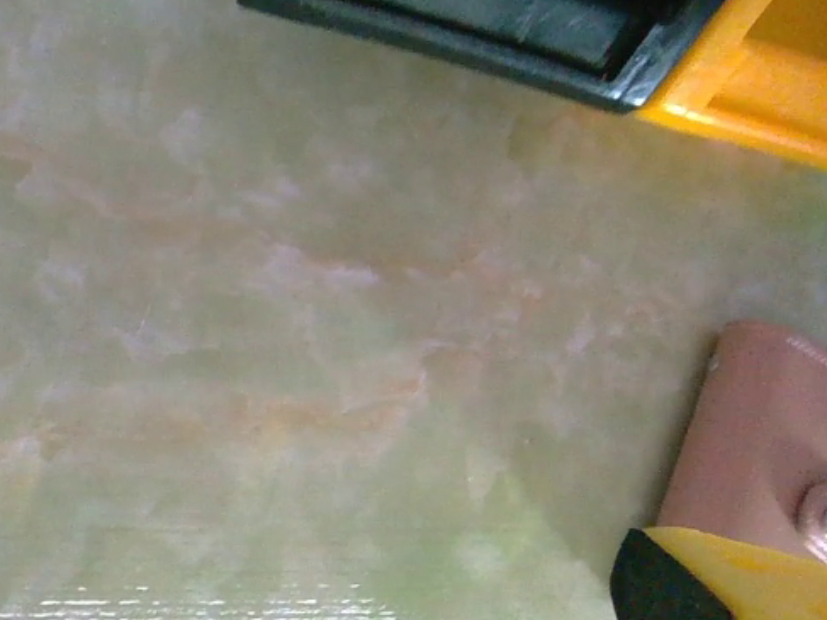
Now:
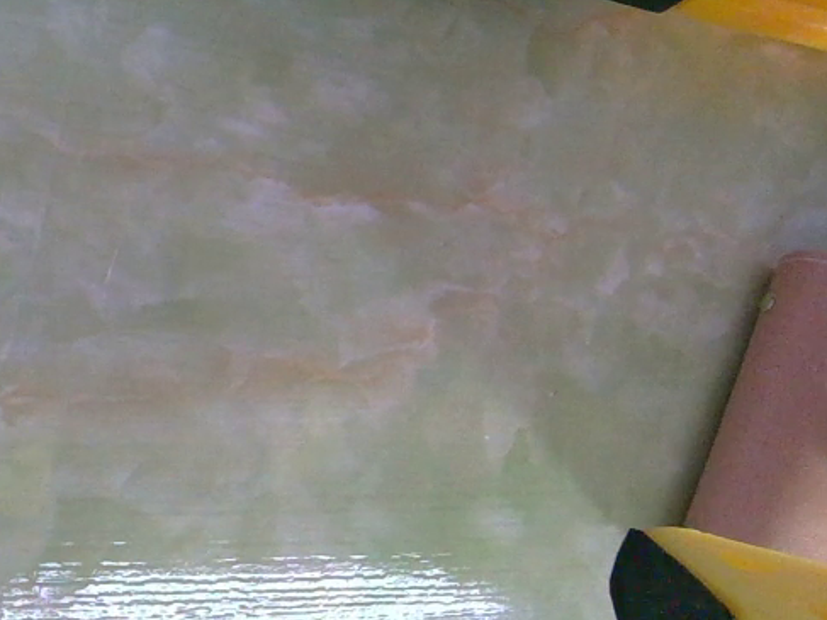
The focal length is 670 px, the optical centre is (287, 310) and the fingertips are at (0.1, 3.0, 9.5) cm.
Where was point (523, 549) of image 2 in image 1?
[501, 581]
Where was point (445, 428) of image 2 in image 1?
[433, 470]
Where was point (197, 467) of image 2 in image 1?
[213, 501]
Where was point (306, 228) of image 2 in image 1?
[315, 289]
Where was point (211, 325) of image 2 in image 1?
[230, 373]
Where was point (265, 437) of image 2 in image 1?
[274, 475]
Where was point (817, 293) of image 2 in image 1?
[758, 355]
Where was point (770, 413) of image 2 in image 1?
[717, 462]
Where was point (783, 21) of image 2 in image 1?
[724, 126]
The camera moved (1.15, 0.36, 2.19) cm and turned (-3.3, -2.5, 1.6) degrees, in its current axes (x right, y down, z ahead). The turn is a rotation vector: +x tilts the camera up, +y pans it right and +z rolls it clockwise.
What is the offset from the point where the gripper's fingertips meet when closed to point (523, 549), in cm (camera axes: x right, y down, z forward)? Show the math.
In image 1: (501, 581)
Lens distortion: small, but the shift is too small to rely on once the turn is undone
Depth by eye ≈ 19.0 cm
Right of the camera = (x - centre x) · depth / focal length = (523 - 287) · 19.0 / 670 = 6.7 cm
Down from the camera = (y - centre y) · depth / focal length = (549 - 310) · 19.0 / 670 = 6.8 cm
Offset = (right, down, depth) - fingertips = (6.7, 6.8, 19.0) - (0.1, 3.0, 9.5) = (6.6, 3.8, 9.5) cm
Is that point where the fingertips would close? no
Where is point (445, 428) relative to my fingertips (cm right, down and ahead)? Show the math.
In image 1: (433, 470)
Lens distortion: small
With the camera's turn undone = (433, 470) rotated by (3.3, 2.5, -1.6) degrees = (466, 427)
Parallax in x = 466 - 445 = 21 px
Pixels from centre = 466 - 287 = 179 px
Depth = (focal length · move right - pixels from centre · move ahead) / parallax = (670 · 1.15 - 179 · 2.19) / 21 = (770.5 - 392.01) / 21 = 378.49 / 21 = 18.0 cm
Right of the camera = (x - centre x) · depth / focal length = (445 - 287) · 18.0 / 670 = 4.2 cm
Down from the camera = (y - centre y) · depth / focal length = (428 - 310) · 18.0 / 670 = 3.2 cm
Offset = (right, down, depth) - fingertips = (4.2, 3.2, 18.0) - (0.1, 3.0, 9.5) = (4.1, 0.2, 8.5) cm
Is that point where the fingertips would close? no
